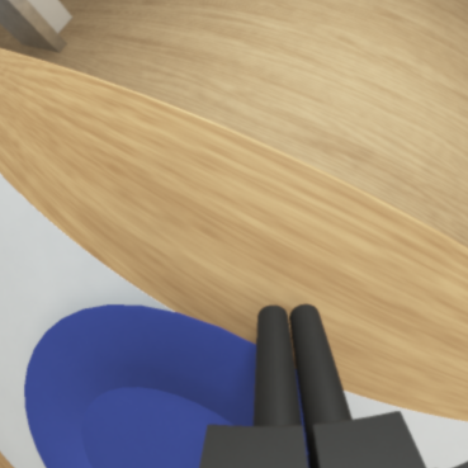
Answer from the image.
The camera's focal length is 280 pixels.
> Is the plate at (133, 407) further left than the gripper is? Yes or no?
yes
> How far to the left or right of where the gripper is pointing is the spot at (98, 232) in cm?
left: 10.8 cm
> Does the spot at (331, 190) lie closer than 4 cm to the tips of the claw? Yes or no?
no
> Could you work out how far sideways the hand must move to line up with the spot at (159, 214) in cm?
left: 6.7 cm
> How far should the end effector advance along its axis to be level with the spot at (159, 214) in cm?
approximately 3.1 cm
